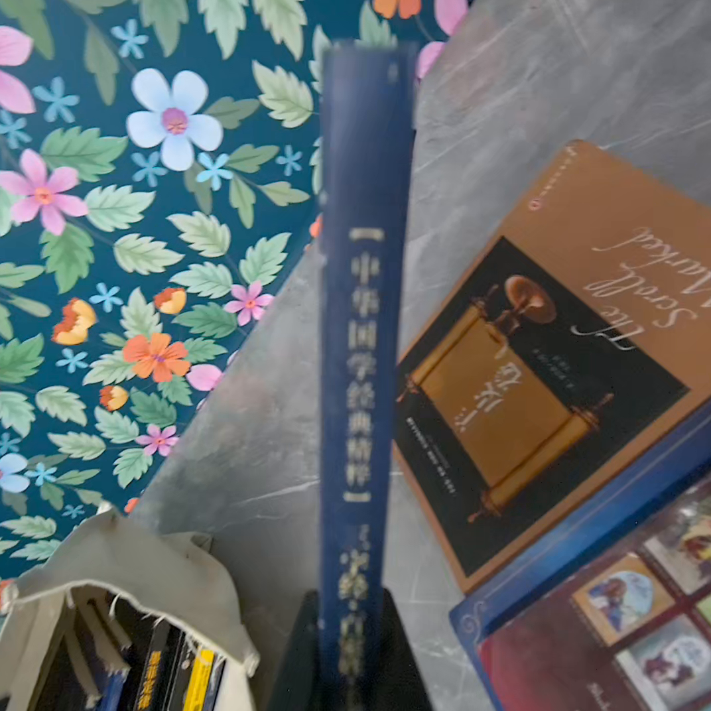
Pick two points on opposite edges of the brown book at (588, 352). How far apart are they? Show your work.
Physical size ≈ 14.3 cm
Edge pixels: (495, 232), (657, 440)
Apparent size = √((657 − 495)² + (440 − 232)²) = 264 px
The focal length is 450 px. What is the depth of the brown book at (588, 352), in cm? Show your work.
Distance from the camera = focal length × physical size / apparent size = 450 × 14.3 / 264 = 24.4 cm
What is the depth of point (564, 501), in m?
0.218
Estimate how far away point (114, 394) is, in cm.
58.2
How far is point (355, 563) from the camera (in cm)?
6.4
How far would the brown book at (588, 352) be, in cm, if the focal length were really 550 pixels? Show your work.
Distance from the camera = focal length × physical size / apparent size = 550 × 14.3 / 264 = 29.8 cm
